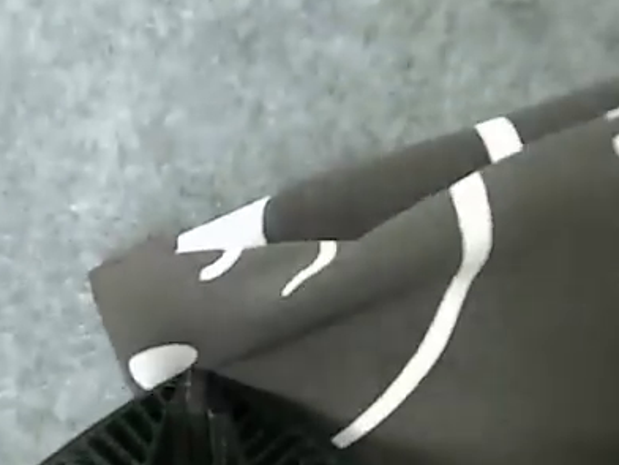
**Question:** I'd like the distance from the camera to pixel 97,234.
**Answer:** 114 mm.

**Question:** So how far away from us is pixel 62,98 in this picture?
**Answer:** 110 mm.

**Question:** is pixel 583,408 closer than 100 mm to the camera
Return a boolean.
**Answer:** False

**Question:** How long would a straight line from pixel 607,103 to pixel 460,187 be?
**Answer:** 26 mm.

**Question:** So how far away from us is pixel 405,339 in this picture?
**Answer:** 119 mm.

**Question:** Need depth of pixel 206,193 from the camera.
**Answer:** 115 mm.

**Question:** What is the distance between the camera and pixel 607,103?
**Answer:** 120 mm.

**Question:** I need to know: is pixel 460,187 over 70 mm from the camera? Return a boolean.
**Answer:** True

